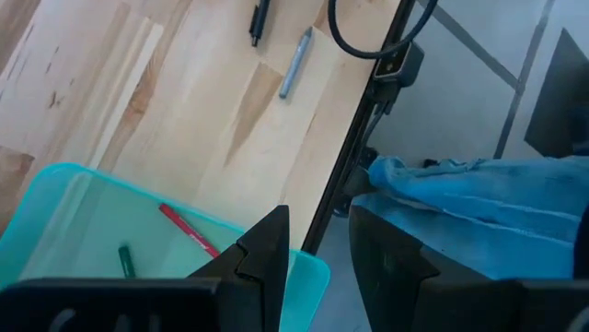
How far left/right must the TCP travel to sit in line with the black pen at pixel x=256, y=22? (Unit: centimeters)
Answer:
That's 5.3 centimeters left.
How should the TCP move vertically in its camera image, up or down, to point straight at the black pen at pixel x=256, y=22?
Answer:
Looks like up.
Is the gripper going to be short of the black pen at pixel x=256, y=22 even after moving 14 centimeters in the direction it points?
Answer:
yes
